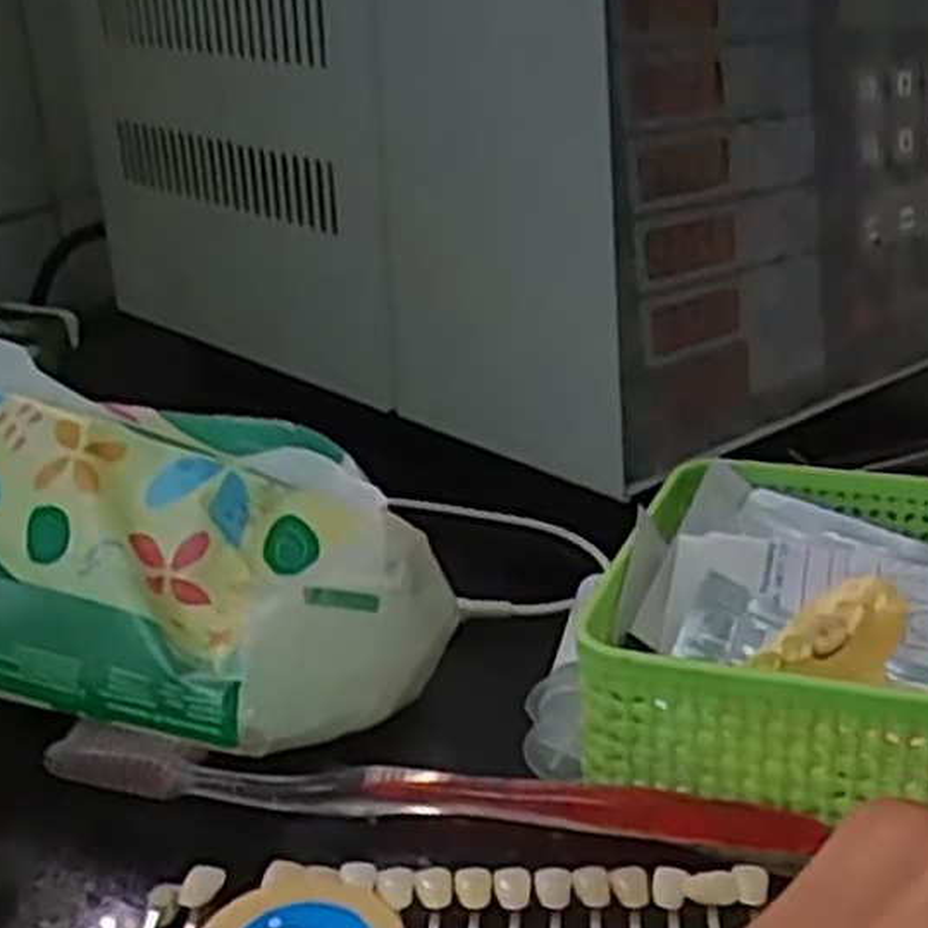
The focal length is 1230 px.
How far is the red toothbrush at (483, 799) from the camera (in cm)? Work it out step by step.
Edges: (45, 754), (822, 844)
True size across the line of sight ≈ 18.9 cm
Apparent size = √((822 - 45)² + (844 - 754)²) = 782 px
Depth = focal length · true size / apparent size = 1230 · 18.9 / 782 = 29.7 cm
